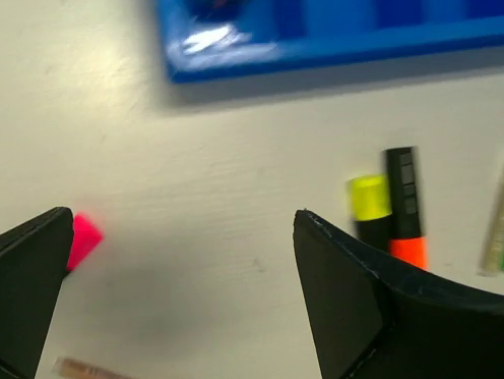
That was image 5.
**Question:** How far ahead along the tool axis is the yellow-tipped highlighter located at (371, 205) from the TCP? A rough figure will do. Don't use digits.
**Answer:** Ninety-six millimetres.

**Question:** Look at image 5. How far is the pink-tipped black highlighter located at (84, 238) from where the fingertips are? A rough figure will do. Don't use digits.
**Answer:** One hundred fifty-one millimetres.

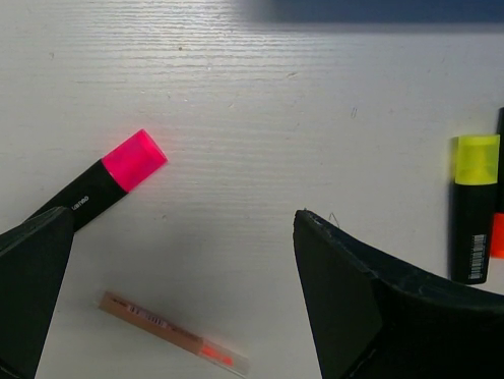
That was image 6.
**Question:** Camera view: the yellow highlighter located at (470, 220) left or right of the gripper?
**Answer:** Right.

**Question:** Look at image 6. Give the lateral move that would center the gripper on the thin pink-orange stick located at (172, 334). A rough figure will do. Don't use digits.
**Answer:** Left by ten millimetres.

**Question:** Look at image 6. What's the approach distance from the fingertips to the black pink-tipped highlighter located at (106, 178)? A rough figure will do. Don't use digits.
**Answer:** Sixty-eight millimetres.

